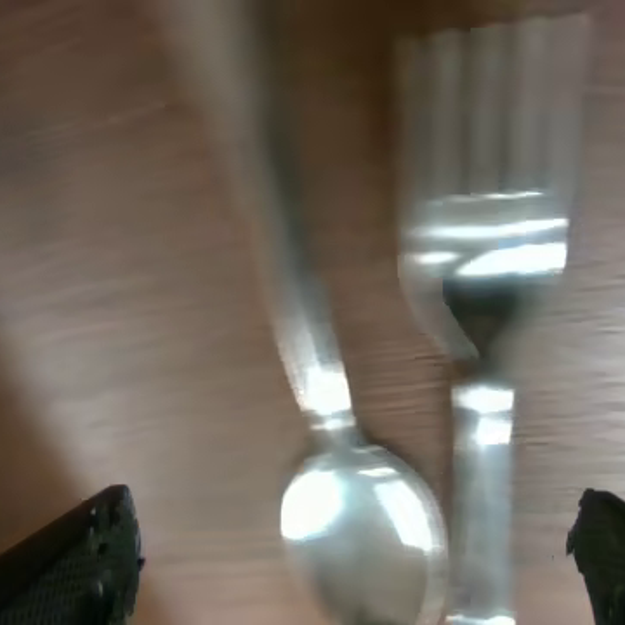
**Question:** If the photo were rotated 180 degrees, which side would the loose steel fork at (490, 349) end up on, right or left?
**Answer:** Left

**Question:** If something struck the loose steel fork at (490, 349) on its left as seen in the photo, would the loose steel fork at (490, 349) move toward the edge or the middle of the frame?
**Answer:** The edge

